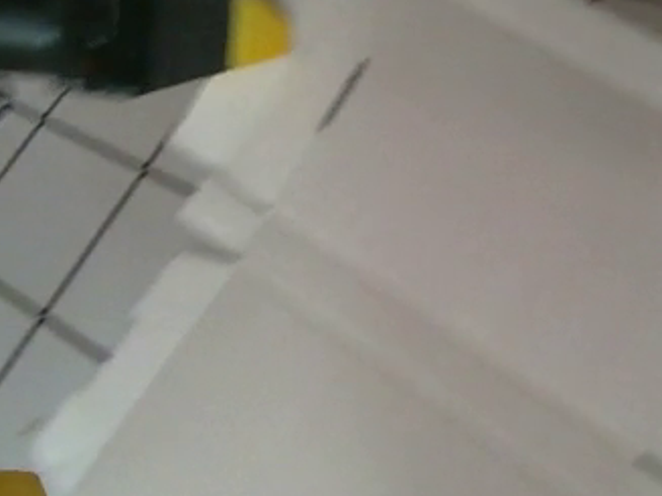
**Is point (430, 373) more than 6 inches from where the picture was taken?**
yes

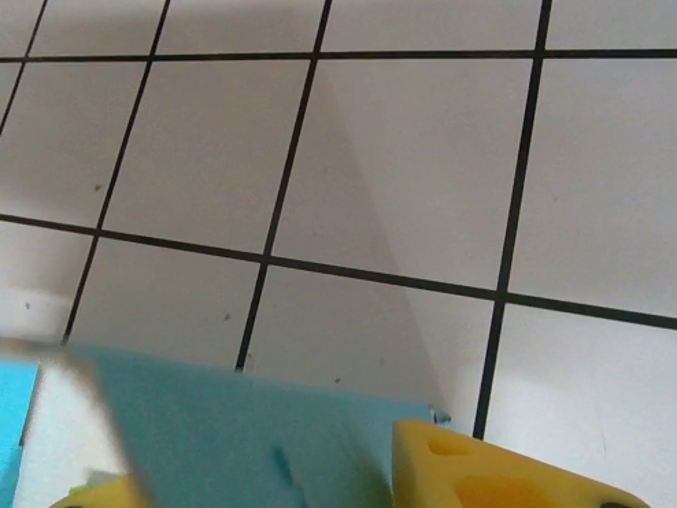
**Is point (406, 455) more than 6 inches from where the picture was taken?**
no

